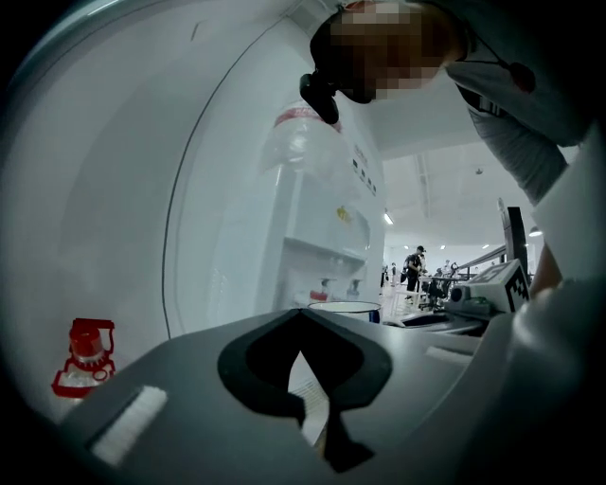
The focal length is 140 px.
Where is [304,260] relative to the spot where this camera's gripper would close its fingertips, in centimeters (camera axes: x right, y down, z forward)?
(-0.5, -2.4, 12.5)

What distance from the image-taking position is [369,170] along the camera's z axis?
47.29 inches

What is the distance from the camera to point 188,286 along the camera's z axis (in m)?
0.271

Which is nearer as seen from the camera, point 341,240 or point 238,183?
point 341,240

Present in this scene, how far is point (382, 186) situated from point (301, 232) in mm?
1679

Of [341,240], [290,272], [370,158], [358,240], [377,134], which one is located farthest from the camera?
[377,134]

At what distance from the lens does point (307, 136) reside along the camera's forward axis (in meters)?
0.293

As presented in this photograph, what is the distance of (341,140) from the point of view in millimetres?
350

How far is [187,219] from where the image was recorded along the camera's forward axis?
271 mm

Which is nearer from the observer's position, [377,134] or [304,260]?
[304,260]

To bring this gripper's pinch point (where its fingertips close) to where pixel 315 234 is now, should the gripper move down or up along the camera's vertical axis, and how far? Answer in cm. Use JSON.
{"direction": "up", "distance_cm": 6.5}

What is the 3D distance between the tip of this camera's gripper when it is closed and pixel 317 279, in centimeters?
15.0

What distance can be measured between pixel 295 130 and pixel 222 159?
0.649ft

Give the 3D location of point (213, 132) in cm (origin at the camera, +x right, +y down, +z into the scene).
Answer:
(-24.4, -30.4, 29.6)

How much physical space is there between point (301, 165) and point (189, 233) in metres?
0.296

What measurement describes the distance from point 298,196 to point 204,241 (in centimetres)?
25.2

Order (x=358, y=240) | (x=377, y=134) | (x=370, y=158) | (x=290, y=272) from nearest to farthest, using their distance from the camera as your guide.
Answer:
(x=290, y=272), (x=358, y=240), (x=370, y=158), (x=377, y=134)

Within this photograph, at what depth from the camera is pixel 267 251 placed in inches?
6.13

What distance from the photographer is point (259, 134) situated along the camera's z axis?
339 mm

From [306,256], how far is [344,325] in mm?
163

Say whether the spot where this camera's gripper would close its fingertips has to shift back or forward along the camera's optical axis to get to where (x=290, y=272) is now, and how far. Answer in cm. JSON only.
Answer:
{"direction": "forward", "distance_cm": 10.4}

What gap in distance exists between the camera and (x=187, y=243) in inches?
10.62

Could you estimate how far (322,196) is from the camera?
21.4cm

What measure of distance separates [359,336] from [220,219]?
35.2 centimetres

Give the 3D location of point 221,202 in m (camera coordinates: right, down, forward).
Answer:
(-0.198, -0.098, 0.313)

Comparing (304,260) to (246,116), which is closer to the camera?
(304,260)

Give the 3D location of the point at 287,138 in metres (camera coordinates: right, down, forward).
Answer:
(-0.035, -0.243, 0.290)
